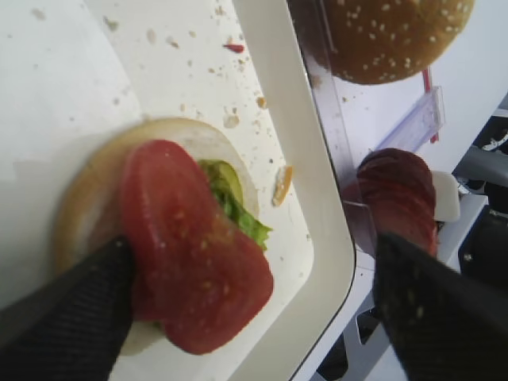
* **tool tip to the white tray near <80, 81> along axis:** 3.5 centimeters.
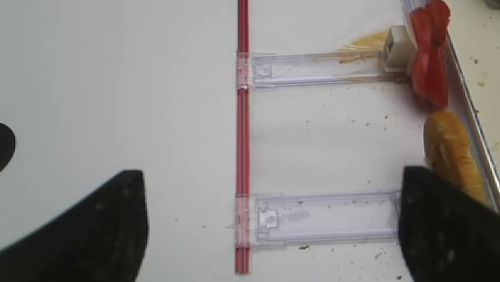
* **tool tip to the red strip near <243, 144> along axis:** 22.5 centimeters.
